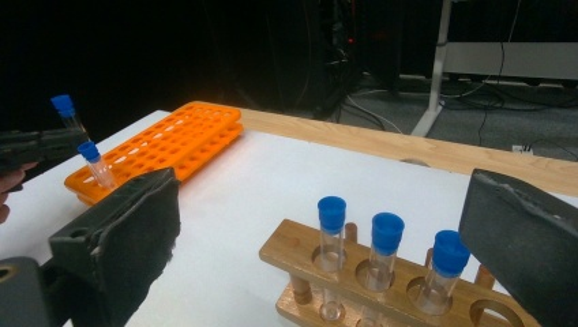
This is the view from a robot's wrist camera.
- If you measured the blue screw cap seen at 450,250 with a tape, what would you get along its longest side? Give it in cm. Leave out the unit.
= 2.1
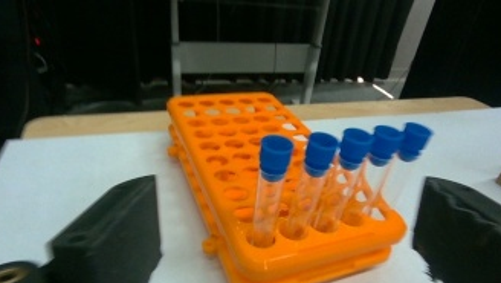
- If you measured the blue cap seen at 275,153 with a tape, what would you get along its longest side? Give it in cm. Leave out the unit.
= 2.3
